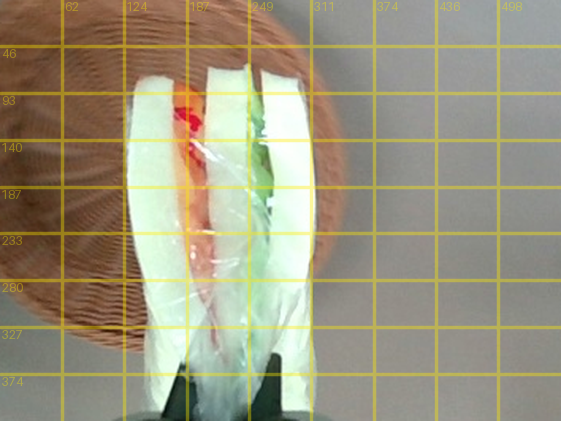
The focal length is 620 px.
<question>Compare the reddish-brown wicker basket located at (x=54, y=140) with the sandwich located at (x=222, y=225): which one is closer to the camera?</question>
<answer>The sandwich is closer.</answer>
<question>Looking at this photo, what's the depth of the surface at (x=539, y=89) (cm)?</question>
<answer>Roughly 45.6 centimetres.</answer>
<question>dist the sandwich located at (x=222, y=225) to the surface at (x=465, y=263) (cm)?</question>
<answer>Straight line: 40.5 centimetres.</answer>
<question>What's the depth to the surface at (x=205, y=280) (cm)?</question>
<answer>The surface at (x=205, y=280) sits about 14.1 centimetres away.</answer>
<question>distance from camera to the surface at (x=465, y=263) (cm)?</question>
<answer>51.1 centimetres or so.</answer>
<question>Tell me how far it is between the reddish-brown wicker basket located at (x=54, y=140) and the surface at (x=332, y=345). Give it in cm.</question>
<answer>About 28.8 centimetres, straight-line.</answer>
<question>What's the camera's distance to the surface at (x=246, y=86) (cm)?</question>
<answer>Looks like 16.8 centimetres.</answer>
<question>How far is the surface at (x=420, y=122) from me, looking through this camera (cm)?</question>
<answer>About 47.1 centimetres from the camera.</answer>
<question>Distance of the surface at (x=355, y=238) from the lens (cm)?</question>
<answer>Close to 50.9 centimetres.</answer>
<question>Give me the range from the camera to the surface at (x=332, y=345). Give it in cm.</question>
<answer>I'd say 54.7 centimetres.</answer>
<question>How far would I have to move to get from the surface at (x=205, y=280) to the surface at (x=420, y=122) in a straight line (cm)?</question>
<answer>About 36.3 centimetres.</answer>
